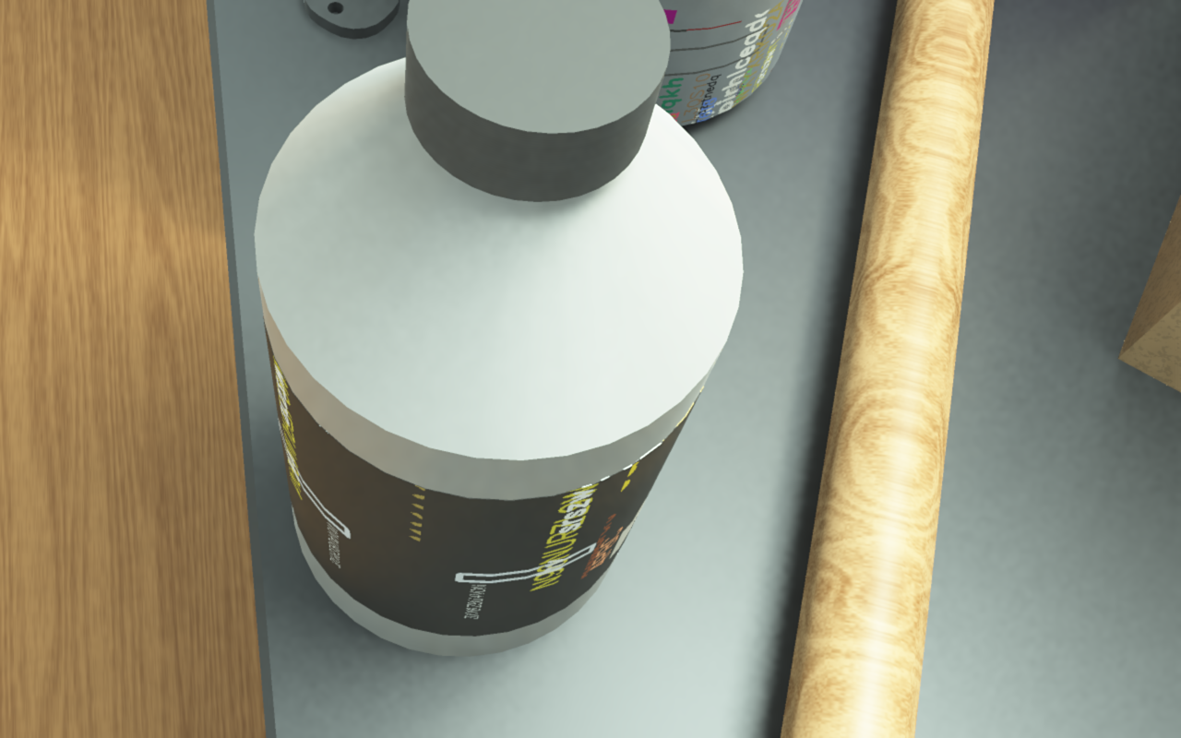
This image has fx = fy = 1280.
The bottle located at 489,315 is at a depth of 15.9 centimetres.
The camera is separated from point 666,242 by 16.7 centimetres.
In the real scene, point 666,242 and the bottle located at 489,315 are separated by 2.6 centimetres, point to point.
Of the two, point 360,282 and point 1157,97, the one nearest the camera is point 360,282.
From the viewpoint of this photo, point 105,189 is 115.2 centimetres away.
